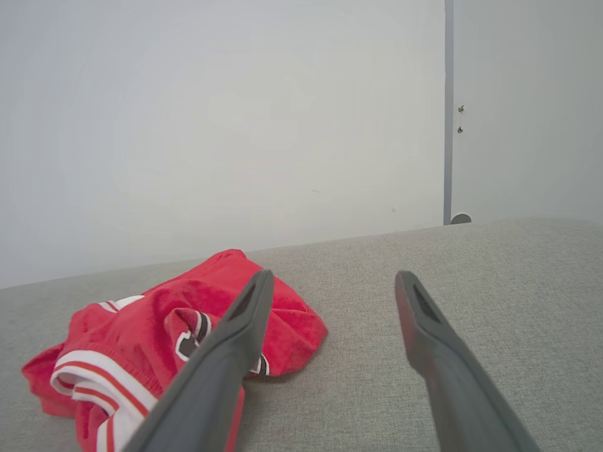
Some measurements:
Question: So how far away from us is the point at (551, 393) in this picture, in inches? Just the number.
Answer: 6.8

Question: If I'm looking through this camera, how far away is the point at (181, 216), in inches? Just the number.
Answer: 25.9

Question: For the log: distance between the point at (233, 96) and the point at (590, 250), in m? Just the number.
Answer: 0.569

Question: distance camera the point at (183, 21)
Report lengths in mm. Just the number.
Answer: 541

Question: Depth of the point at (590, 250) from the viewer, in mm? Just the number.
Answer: 298

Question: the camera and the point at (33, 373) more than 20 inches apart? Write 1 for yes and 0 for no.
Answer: 0

